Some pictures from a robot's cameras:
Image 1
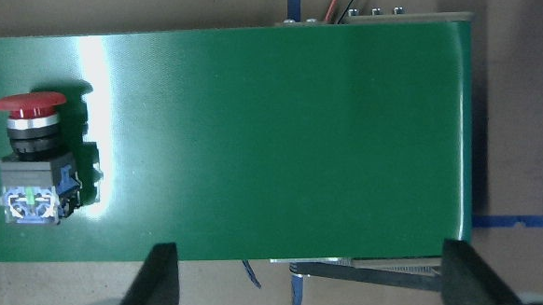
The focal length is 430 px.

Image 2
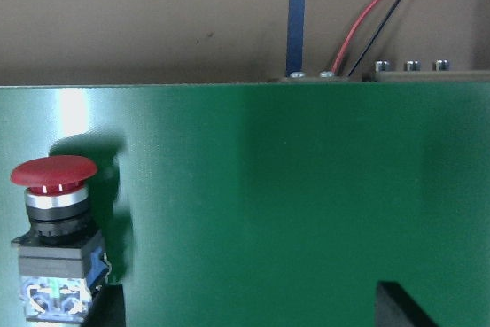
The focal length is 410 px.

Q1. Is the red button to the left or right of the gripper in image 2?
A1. Left

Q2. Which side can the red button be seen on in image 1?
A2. Left

